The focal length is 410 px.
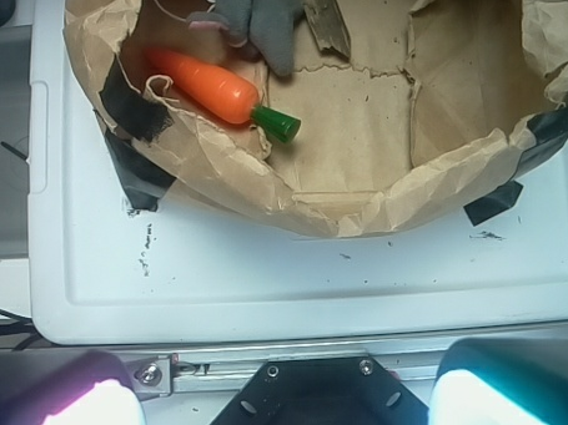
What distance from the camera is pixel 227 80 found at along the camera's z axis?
26.9 centimetres

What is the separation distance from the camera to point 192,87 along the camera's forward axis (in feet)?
0.899

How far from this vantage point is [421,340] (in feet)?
0.914

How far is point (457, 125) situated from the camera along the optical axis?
292 mm

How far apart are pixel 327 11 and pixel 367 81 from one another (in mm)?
56

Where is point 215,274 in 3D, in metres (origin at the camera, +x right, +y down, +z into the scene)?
(-0.047, 0.043, 0.281)

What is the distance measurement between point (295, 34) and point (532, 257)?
0.232 metres

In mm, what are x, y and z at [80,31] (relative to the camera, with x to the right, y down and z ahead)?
(-92, -83, 182)

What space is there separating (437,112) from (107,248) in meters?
0.250

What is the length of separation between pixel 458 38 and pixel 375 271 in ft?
0.584

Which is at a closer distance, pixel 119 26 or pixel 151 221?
pixel 119 26

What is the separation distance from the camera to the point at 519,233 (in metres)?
0.289

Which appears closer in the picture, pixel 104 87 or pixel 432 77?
pixel 104 87

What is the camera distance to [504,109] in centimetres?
28.6

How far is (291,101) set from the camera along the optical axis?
11.65 inches

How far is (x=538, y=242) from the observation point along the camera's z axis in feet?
0.947

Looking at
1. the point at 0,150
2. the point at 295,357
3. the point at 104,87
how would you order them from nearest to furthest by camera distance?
the point at 104,87 → the point at 295,357 → the point at 0,150

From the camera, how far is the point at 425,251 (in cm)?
28.6

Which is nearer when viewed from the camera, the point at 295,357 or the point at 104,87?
the point at 104,87

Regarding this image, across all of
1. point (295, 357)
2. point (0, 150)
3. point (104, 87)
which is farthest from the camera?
point (0, 150)

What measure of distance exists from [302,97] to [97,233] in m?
0.174

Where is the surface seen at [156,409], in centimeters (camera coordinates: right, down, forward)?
(-8.9, 13.7, 27.5)

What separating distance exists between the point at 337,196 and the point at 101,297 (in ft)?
0.586
